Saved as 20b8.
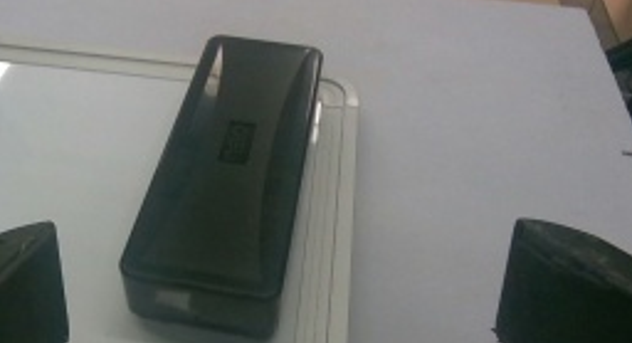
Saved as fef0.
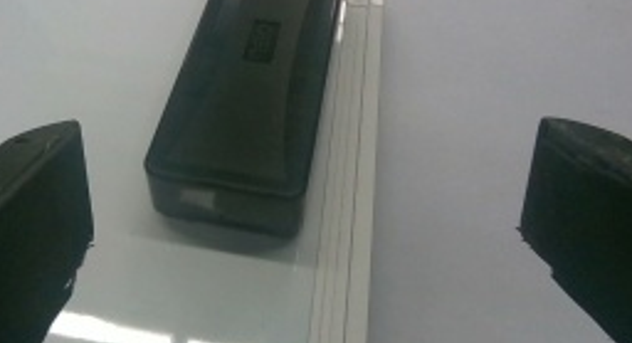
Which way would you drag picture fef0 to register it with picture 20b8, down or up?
Down
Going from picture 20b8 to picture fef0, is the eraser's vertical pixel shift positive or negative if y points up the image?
Positive
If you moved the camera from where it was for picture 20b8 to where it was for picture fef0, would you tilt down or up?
Down
